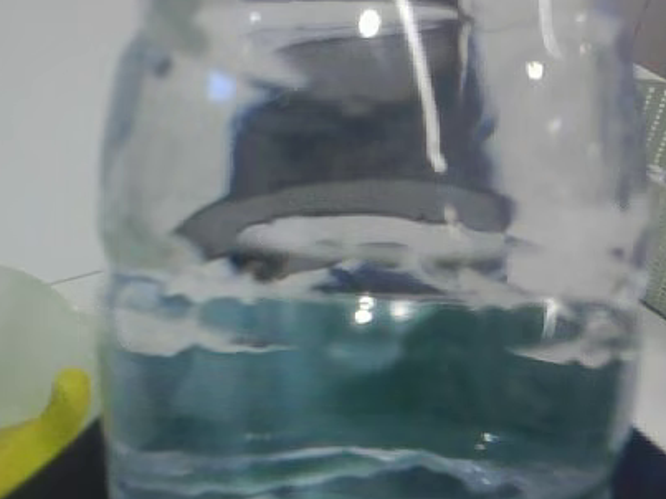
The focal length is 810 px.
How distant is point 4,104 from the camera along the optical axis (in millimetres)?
658

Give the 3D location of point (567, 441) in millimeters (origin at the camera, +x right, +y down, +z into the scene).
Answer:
(27, 22, 95)

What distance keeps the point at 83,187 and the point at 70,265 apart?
88 millimetres

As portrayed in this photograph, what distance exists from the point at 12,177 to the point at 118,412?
0.52 m

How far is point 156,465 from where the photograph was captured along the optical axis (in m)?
0.09

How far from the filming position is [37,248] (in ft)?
1.71

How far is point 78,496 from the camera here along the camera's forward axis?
3.22 inches

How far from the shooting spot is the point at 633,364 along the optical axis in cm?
49.5

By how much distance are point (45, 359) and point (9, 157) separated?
0.25 m

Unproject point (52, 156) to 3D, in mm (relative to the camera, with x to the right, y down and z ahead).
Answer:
(-210, -70, 608)

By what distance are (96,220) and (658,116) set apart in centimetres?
44.7

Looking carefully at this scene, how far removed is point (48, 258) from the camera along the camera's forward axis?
0.51m

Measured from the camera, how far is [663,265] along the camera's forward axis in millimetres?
526

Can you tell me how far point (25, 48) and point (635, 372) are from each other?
0.59m

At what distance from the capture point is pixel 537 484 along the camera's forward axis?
0.10 metres

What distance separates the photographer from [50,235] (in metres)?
0.53

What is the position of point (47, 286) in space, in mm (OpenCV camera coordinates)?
(-143, 18, 412)
